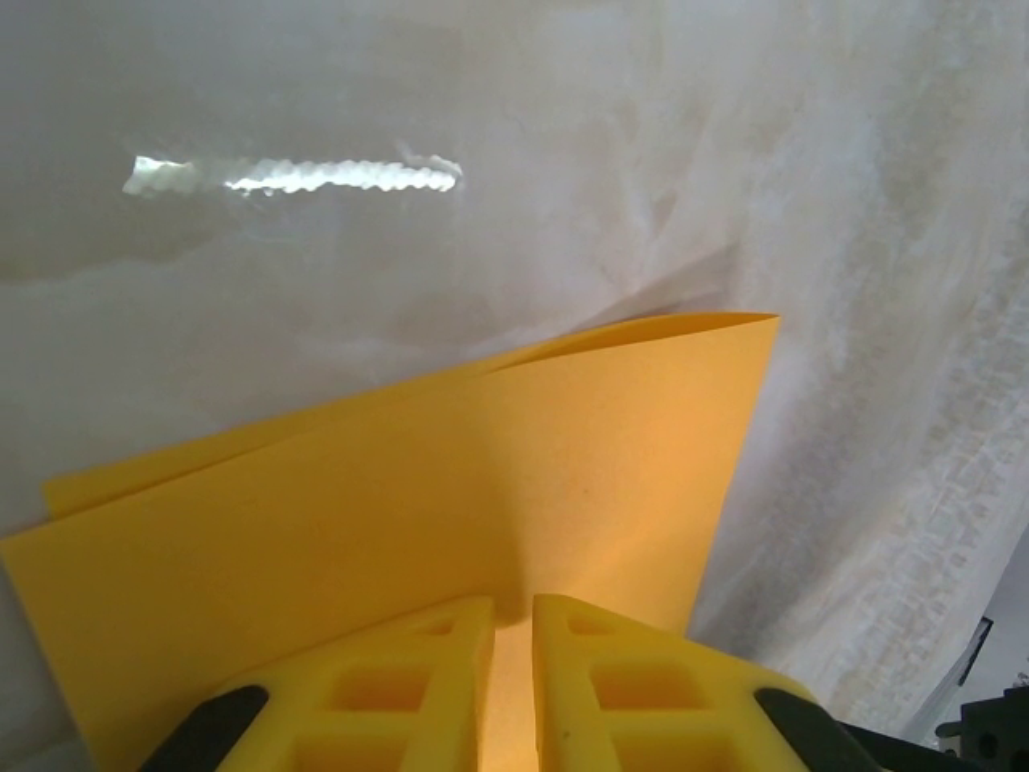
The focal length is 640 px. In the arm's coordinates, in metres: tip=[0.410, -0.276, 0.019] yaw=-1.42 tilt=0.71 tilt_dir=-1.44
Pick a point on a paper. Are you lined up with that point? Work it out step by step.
Paper: at (483, 467)
Spot straight below the gripper: (504, 617)
Offset right in the picture ≈ -0.004 m
Offset up in the picture ≈ 0.029 m
Picture right, in the arm's axes = (cos(yaw), sin(yaw)) = (cos(-1.42), sin(-1.42)) = (0.150, -0.989)
Picture up, in the arm's axes = (-sin(yaw), cos(yaw)) = (0.989, 0.150)
Move = offset right × picture right + offset up × picture up = -0.004 × (0.150, -0.989) + 0.029 × (0.989, 0.150) = (0.028, 0.008) m
New position = tip + move = (0.410, -0.276) + (0.028, 0.008) = (0.438, -0.268) m
Length of the move = √(0.028² + 0.008²) = 0.029 m
Lined up (within 0.02 m)? 0.029 ≥ 0.02, so no
